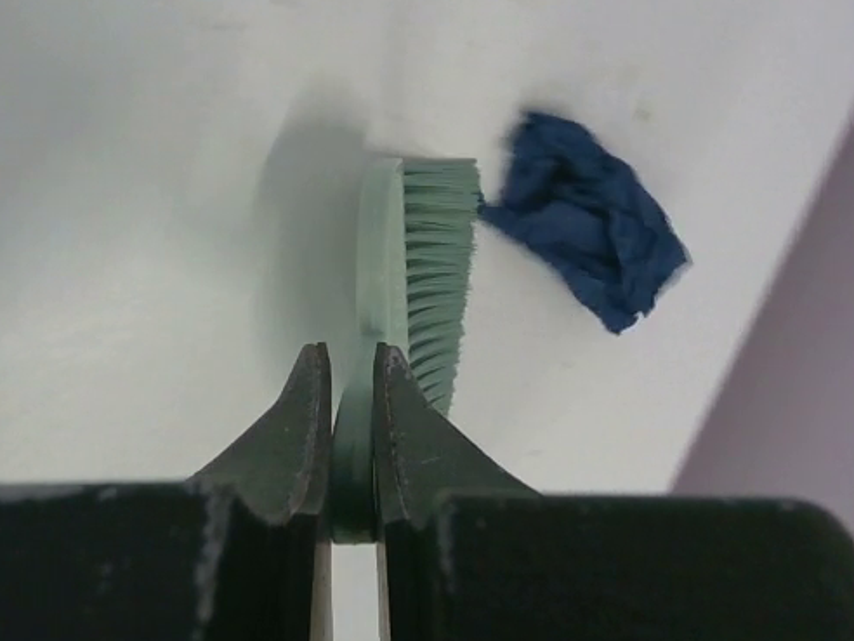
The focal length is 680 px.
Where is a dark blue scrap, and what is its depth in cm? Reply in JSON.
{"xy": [573, 202], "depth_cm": 30.8}
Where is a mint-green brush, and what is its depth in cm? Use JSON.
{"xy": [419, 202], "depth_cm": 25.8}
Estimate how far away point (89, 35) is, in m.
0.198
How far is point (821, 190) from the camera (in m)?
0.466
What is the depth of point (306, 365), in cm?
12.7
